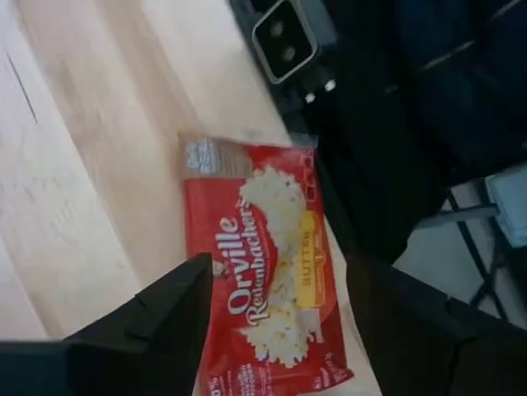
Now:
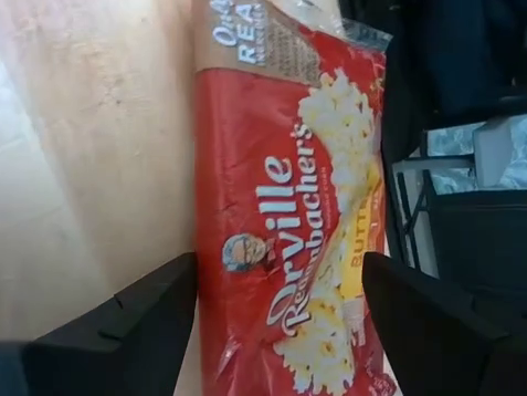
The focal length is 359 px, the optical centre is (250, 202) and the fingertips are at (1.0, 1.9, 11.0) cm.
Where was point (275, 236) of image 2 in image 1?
[228, 260]
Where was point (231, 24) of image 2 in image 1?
[196, 157]
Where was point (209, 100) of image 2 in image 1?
[188, 195]
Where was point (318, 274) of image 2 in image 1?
[272, 289]
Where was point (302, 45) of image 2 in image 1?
[240, 158]
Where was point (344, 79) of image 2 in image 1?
[272, 170]
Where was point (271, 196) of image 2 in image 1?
[225, 239]
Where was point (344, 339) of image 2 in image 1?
[296, 332]
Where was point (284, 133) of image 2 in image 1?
[231, 205]
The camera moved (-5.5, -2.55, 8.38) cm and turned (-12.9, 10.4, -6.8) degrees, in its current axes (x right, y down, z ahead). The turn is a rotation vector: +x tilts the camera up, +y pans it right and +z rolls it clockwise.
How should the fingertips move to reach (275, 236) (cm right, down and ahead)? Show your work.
Match in image 1: (228, 260)
Lens distortion: small
With the camera's turn undone = (228, 260) rotated by (12.9, -10.4, 6.8) degrees = (159, 172)
Parallax in x = 159 - 275 = -116 px
Pixels from centre = 159 - 250 = -91 px
Depth = (focal length · move right - pixels from centre · move ahead) / parallax = (359 · (-5.5) - (-91) · 8.38) / (-116) = (-1974.5 - (-762.58)) / (-116) = -1211.92 / (-116) = 10.4 cm
Right of the camera = (x - centre x) · depth / focal length = (275 - 250) · 10.4 / 359 = 0.7 cm
Down from the camera = (y - centre y) · depth / focal length = (236 - 202) · 10.4 / 359 = 1.0 cm
From the fingertips = (right, down, depth) - fingertips = (0.7, 1.0, 10.4) - (1.0, 1.9, 11.0) = (-0.3, -0.9, -0.6) cm
Would closing now pinch that exact spot? maybe
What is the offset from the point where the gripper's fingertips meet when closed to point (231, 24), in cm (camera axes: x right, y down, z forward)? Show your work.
Match in image 1: (196, 157)
Lens distortion: small
With the camera's turn undone = (196, 157) rotated by (12.9, -10.4, 6.8) degrees = (133, 56)
Parallax in x = 133 - 231 = -98 px
Pixels from centre = 133 - 250 = -117 px
Depth = (focal length · move right - pixels from centre · move ahead) / parallax = (359 · (-5.5) - (-117) · 8.38) / (-98) = (-1974.5 - (-980.46)) / (-98) = -994.04 / (-98) = 10.1 cm
Right of the camera = (x - centre x) · depth / focal length = (231 - 250) · 10.1 / 359 = -0.5 cm
Down from the camera = (y - centre y) · depth / focal length = (24 - 202) · 10.1 / 359 = -5.0 cm
From the fingertips = (right, down, depth) - fingertips = (-0.5, -5.0, 10.1) - (1.0, 1.9, 11.0) = (-1.5, -6.9, -0.9) cm
Would closing now pinch that exact spot? no
